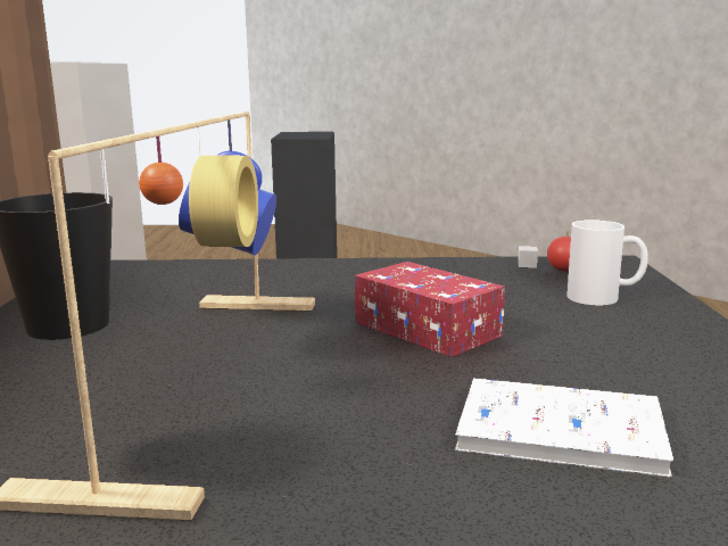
The distance from the camera to the ball located at (160, 183) exceeds that to point (68, 531) by 12 cm.
In this image, the depth of the block located at (528, 257) is roughly 120 cm.
In the depth comparison of the cup located at (42, 259) and the box located at (430, 307), the closer one is the cup.
From the lens, point (586, 279) is about 101 cm away.
Between point (596, 400) and point (84, 427), the nearer to the camera turns out to be point (84, 427).
